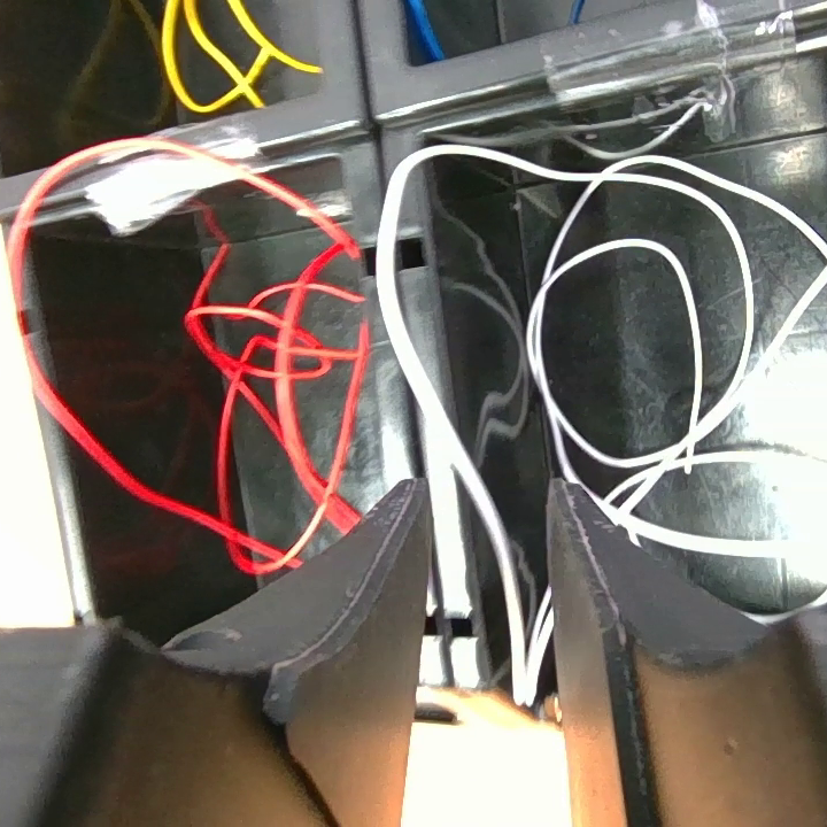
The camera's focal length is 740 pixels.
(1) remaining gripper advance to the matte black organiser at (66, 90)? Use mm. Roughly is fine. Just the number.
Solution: 133
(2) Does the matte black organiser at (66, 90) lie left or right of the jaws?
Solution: left
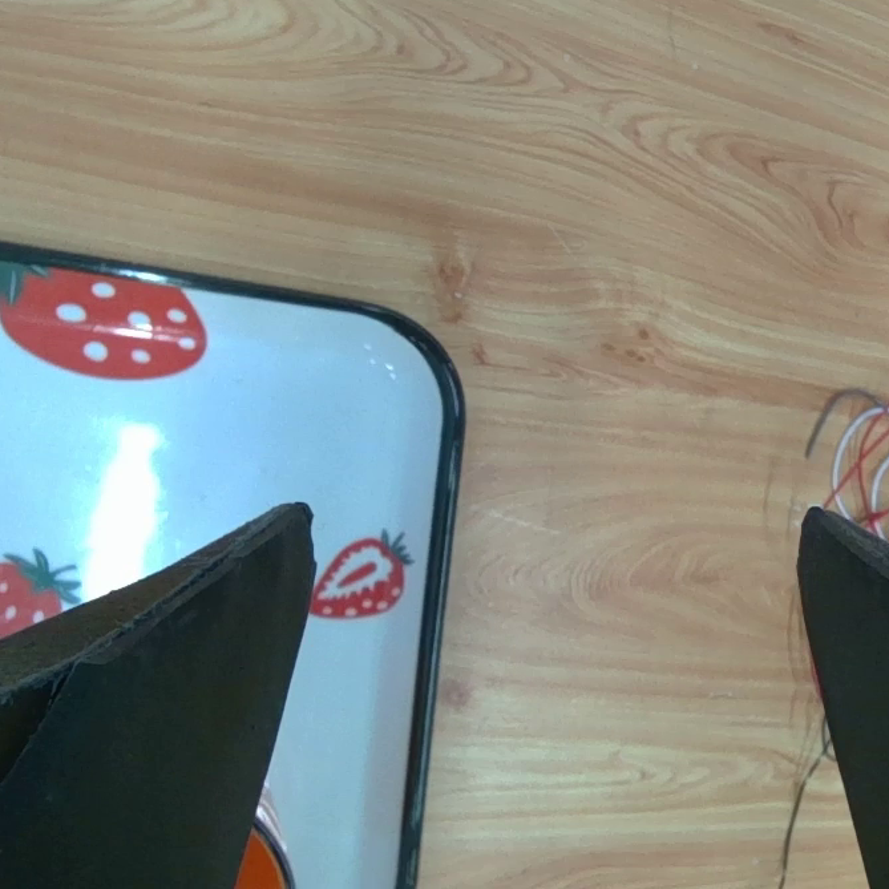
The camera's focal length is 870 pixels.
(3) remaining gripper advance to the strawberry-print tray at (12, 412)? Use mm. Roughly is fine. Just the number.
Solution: 110
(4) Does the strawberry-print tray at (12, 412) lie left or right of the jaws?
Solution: left
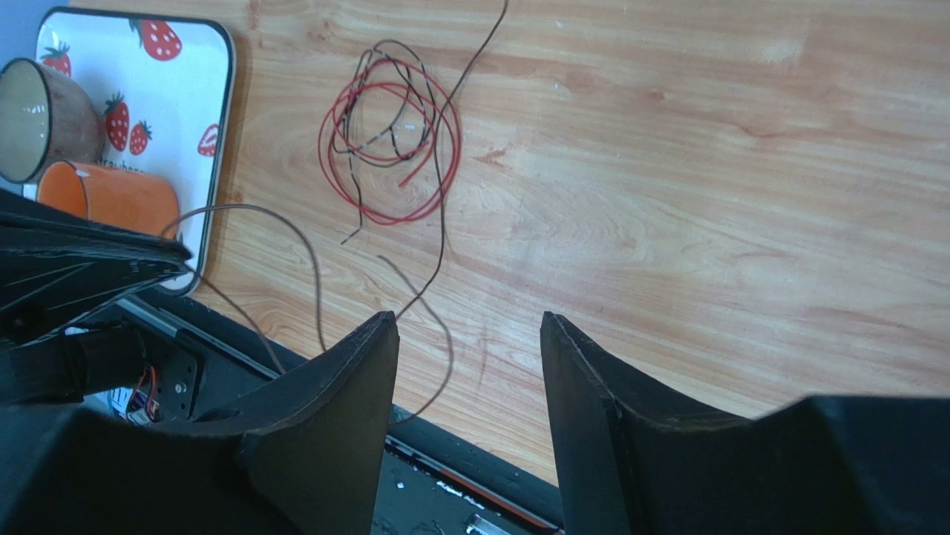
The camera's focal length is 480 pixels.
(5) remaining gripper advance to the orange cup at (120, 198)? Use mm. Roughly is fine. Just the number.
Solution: 239
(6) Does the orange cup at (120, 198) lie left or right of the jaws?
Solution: left
